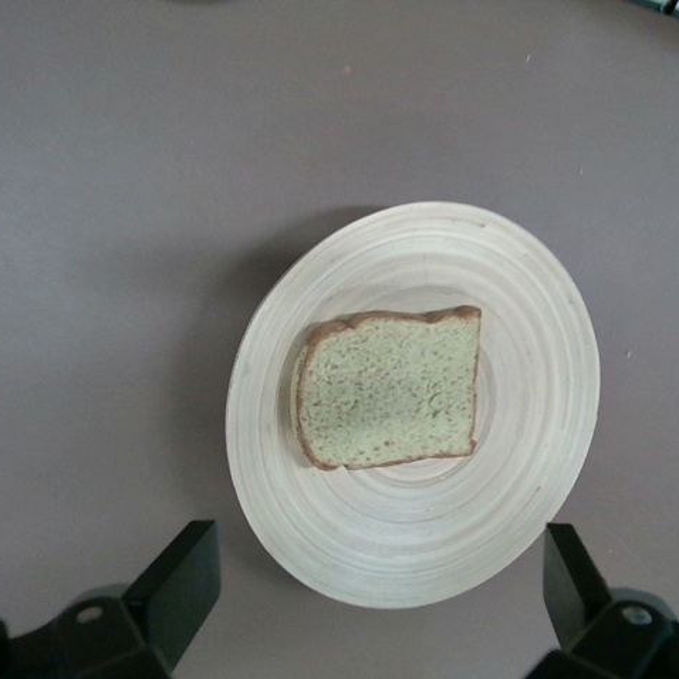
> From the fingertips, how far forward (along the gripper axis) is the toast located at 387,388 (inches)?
Depth-wise, along the approach, the toast located at 387,388 lies in front of the fingers by 8.9 in.
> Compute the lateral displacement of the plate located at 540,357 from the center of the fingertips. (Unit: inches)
Measured sideways from the fingers, the position of the plate located at 540,357 is 4.4 in right.
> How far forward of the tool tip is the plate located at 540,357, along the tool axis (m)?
In the pointing direction, the distance still to close between the jaws and the plate located at 540,357 is 0.293 m.
